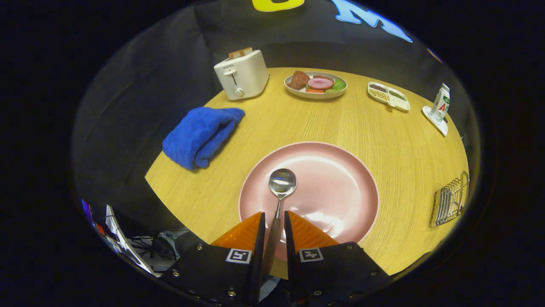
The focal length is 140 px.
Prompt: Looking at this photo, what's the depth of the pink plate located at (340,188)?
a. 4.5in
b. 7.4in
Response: b.

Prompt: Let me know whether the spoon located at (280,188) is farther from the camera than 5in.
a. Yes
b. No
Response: a.

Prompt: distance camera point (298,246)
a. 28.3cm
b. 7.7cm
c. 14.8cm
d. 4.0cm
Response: b.

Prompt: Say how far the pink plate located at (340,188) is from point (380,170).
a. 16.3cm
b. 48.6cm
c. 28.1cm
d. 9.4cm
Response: d.

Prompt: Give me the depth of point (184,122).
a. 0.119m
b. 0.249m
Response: b.

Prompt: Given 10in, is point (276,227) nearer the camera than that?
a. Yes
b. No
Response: a.

